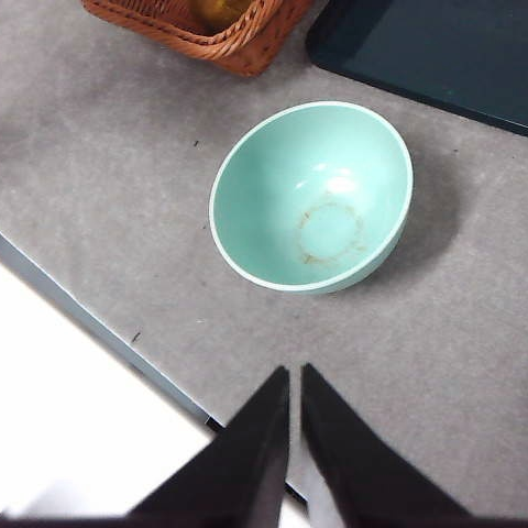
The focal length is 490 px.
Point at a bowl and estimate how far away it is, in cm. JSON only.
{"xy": [311, 197], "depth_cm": 33.1}
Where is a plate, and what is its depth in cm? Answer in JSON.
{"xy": [504, 66], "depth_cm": 32.6}
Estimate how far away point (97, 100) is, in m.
0.450
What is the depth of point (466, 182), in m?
0.310
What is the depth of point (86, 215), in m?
0.404
